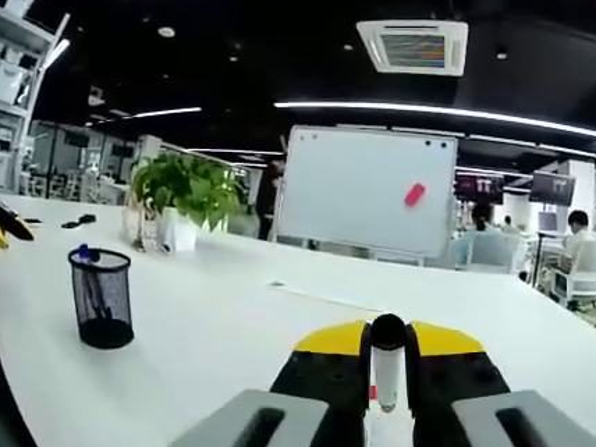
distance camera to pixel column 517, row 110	3.0 metres
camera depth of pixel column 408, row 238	1.3 metres
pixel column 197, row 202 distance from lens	0.8 metres
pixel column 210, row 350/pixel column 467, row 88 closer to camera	pixel column 210, row 350
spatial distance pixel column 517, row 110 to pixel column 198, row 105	5.3 metres
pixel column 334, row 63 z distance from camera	3.1 metres
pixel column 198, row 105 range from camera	5.0 metres
